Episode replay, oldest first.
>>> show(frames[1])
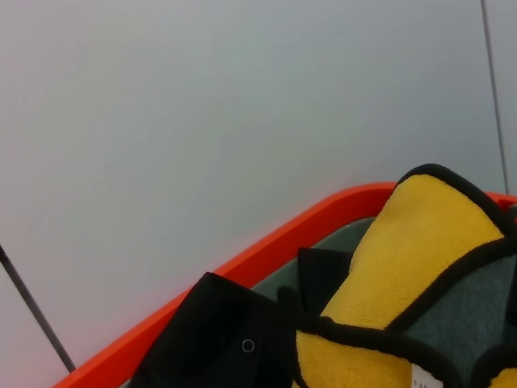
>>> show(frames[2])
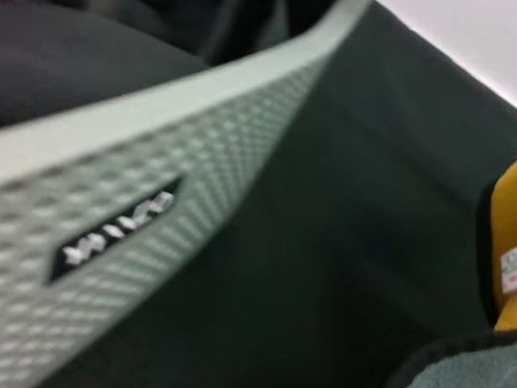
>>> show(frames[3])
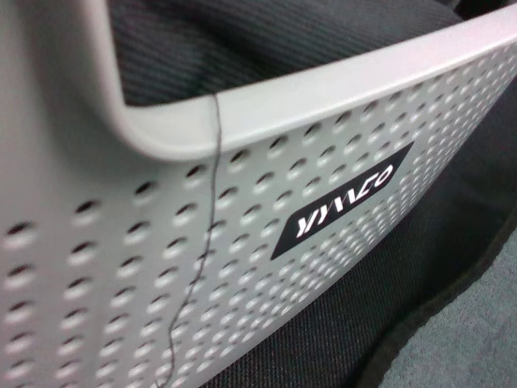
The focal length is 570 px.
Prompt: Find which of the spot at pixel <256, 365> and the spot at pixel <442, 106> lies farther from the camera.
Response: That would be the spot at pixel <256, 365>.

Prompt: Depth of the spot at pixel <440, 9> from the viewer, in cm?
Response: I'd say 14.9 cm.

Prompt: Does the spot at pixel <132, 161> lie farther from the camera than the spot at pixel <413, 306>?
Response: No.

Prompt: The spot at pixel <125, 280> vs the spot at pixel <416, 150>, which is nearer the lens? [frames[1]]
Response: That's the spot at pixel <125, 280>.

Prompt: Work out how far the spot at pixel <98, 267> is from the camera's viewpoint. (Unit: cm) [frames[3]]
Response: About 10.4 cm.

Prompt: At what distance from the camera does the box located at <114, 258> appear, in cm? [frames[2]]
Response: Looks like 20.4 cm.

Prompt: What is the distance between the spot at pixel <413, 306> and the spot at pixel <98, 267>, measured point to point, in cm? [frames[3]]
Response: Roughly 22.7 cm.

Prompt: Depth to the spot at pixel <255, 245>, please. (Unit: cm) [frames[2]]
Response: About 37.3 cm from the camera.

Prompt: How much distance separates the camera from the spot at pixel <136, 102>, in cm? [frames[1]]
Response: 32.1 cm or so.

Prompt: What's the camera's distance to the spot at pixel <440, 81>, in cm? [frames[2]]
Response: It's about 75.4 cm away.

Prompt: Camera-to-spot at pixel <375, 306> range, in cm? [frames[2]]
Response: Around 38.5 cm.

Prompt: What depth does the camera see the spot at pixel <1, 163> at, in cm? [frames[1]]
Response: Somewhere near 28.9 cm.

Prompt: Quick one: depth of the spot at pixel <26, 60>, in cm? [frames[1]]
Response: Its depth is about 28.5 cm.

